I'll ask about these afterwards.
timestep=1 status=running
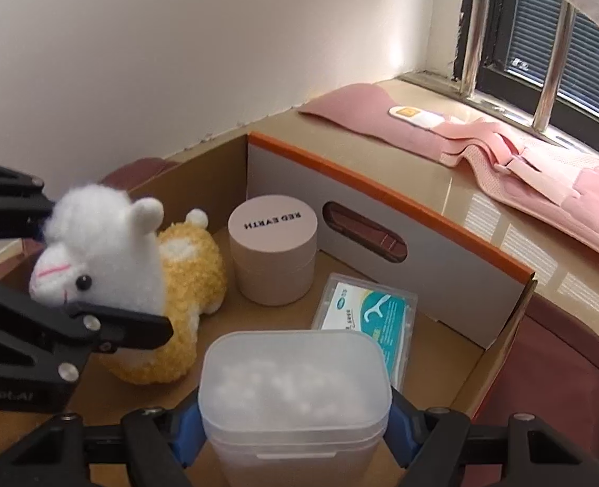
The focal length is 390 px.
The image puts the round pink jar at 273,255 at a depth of 22 centimetres.
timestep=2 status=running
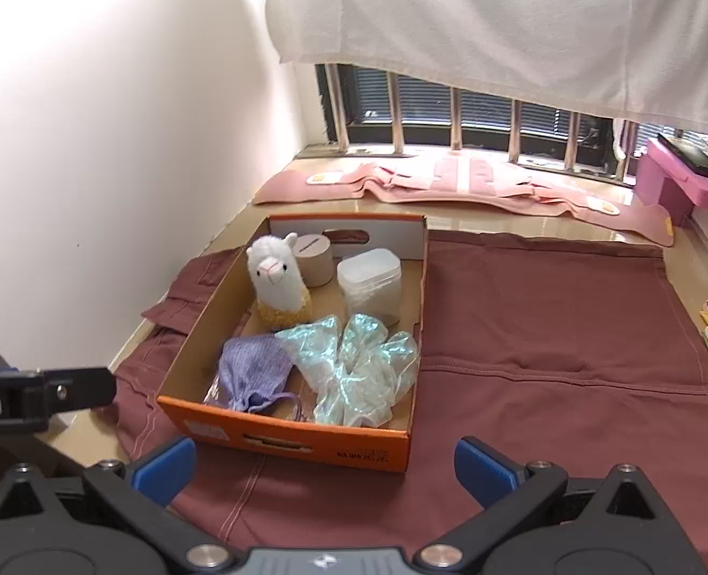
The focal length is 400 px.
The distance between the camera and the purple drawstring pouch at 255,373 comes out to 37 centimetres.
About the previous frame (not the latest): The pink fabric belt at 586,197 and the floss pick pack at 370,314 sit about 34 centimetres from each other.
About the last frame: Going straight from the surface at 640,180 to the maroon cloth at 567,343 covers 56 centimetres.
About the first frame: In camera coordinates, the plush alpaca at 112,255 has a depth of 14 centimetres.
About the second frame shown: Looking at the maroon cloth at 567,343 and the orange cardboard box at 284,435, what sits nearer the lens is the orange cardboard box.
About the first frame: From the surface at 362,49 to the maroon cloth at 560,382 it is 51 centimetres.
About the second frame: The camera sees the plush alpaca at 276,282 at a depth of 39 centimetres.
